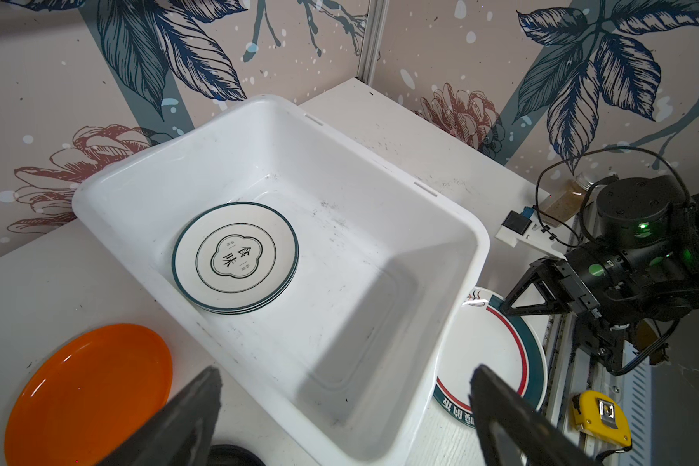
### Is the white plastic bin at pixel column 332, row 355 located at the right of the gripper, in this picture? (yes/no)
no

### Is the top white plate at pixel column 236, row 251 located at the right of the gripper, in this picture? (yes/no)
no

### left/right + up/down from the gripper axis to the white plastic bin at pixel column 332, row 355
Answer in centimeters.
left by 1.4 centimeters / down by 23.1 centimeters

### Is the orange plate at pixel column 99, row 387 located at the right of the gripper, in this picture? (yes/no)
no

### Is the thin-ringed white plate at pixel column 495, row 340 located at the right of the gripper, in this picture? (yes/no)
yes

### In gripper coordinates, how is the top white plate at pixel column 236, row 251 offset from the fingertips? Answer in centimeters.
left by 17.1 centimeters / down by 13.6 centimeters / forward by 30.6 centimeters

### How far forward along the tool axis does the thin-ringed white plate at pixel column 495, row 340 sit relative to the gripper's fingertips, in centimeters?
22.1 centimeters

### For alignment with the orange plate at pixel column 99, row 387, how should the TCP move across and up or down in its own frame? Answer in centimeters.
left by 28.7 centimeters / down by 20.9 centimeters

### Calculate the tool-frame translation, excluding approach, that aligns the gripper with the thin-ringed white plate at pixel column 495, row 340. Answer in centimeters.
right by 23.4 centimeters / down by 23.6 centimeters

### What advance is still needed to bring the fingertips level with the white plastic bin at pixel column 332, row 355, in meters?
0.197 meters

